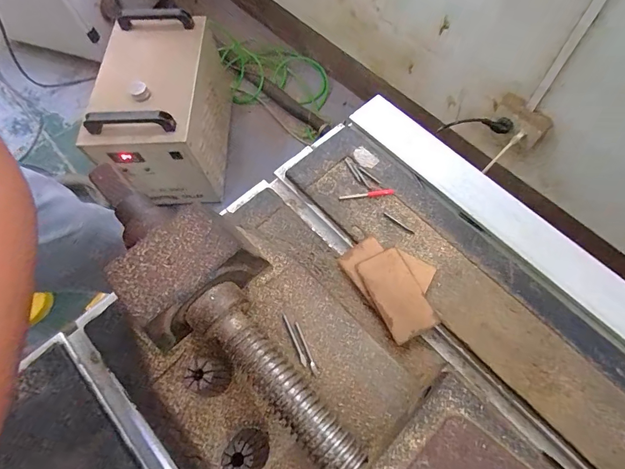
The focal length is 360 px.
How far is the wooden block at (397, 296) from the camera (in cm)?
28.3
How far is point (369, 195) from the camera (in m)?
0.323
